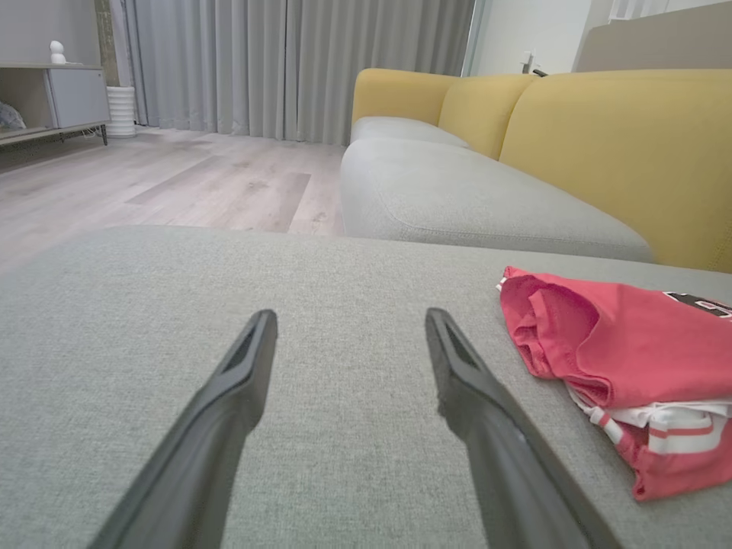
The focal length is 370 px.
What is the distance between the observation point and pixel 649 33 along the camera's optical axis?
1281mm

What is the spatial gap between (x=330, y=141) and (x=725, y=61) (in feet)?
10.072

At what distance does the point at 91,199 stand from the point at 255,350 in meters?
1.906

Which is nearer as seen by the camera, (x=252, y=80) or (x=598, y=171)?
(x=598, y=171)

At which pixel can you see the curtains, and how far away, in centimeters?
(288,60), 336.2 centimeters

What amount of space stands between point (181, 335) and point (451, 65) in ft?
12.524

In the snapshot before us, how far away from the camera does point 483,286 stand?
1.167ft

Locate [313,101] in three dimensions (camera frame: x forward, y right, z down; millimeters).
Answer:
(3515, -491, -1619)

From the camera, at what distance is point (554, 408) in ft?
0.743

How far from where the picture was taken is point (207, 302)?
28.6 centimetres

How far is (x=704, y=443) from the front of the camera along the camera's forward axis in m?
0.195

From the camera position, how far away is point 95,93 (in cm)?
235.6

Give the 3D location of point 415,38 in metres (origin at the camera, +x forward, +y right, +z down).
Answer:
(3.318, 0.428, -2.066)

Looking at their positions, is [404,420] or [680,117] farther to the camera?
[680,117]

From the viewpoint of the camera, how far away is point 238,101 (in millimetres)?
3487

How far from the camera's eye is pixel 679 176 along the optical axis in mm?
761

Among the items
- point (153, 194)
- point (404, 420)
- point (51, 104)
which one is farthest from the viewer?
point (51, 104)

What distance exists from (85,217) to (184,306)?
58.00 inches
